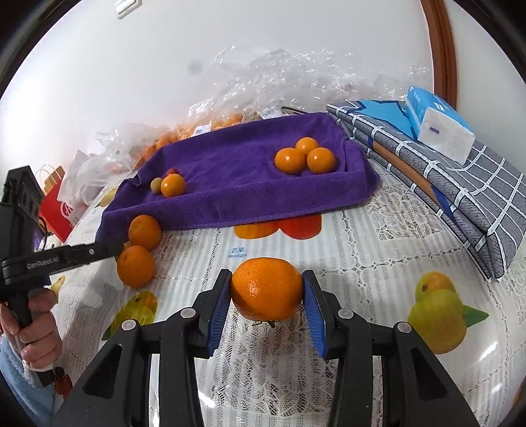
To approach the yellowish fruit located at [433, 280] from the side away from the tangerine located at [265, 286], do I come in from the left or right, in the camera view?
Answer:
Right.
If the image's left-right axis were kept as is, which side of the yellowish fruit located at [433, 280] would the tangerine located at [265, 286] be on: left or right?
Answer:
Left.
